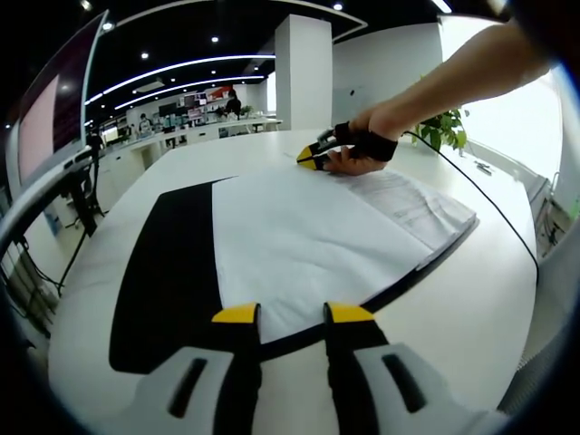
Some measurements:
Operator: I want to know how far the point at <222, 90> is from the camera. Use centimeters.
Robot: approx. 503.3 cm
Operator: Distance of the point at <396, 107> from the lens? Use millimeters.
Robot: approx. 184 mm
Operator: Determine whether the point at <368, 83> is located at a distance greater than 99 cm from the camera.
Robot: yes
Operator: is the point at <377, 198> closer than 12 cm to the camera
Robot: no
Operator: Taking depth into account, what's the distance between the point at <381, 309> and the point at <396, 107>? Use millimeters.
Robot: approx. 225 mm
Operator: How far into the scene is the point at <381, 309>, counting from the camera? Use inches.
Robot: approx. 4.6 in
